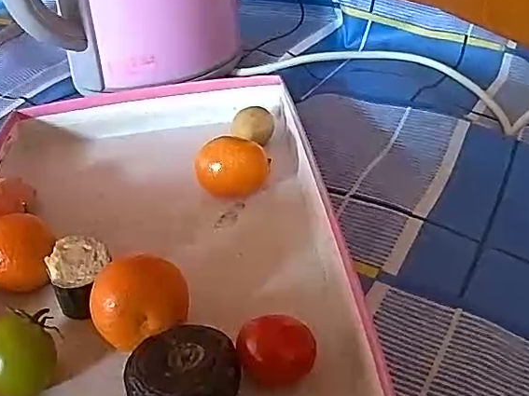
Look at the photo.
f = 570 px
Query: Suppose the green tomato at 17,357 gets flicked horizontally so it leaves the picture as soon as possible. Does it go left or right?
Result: Left.
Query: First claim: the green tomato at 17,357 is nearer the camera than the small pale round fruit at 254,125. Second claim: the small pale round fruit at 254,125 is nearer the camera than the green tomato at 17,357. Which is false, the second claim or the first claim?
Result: The second claim.
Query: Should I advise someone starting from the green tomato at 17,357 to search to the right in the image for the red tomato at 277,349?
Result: Yes.
